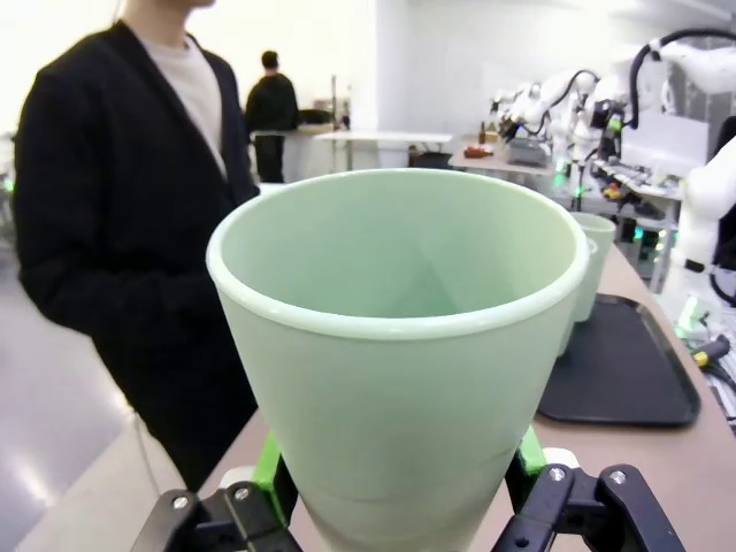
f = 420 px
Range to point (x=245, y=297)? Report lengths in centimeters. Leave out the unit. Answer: 6
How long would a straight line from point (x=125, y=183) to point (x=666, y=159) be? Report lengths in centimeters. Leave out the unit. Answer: 252
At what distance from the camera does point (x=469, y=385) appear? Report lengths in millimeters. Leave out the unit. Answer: 63
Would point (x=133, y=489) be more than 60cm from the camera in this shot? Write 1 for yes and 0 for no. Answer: 1
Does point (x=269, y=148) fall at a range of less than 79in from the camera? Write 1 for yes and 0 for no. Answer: 0
